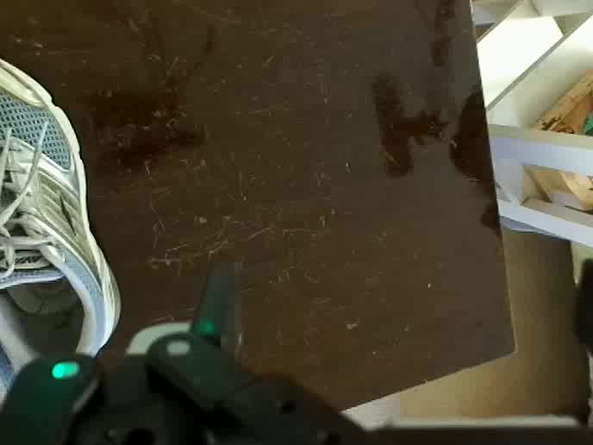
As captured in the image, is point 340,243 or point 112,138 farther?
point 340,243

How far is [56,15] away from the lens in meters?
0.52

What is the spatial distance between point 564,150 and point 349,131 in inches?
9.94

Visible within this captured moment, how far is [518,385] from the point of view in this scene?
1.56 meters

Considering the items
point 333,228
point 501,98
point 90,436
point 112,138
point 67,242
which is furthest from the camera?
point 501,98

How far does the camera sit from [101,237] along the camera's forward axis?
21.91 inches

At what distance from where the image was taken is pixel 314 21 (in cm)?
57.0

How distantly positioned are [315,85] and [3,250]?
304mm

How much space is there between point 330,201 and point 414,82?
140mm

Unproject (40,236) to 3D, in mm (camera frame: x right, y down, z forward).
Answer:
(-175, 10, 433)

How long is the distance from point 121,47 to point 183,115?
0.248ft

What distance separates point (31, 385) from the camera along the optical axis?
0.343ft

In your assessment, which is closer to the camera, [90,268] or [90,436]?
[90,436]

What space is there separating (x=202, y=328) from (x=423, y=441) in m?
0.05

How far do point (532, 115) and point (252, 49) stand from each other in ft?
1.85

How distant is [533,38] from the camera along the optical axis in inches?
41.88

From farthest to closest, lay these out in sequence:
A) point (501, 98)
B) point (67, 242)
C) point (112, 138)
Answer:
point (501, 98), point (112, 138), point (67, 242)

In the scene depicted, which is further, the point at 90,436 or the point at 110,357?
the point at 110,357

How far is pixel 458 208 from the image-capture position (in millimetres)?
642

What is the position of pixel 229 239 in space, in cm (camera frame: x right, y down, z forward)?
(-6.2, 1.5, 58.5)

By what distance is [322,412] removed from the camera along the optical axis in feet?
0.30

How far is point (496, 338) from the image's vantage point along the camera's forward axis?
68.6 centimetres

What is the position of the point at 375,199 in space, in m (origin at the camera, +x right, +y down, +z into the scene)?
(0.077, -0.022, 0.615)
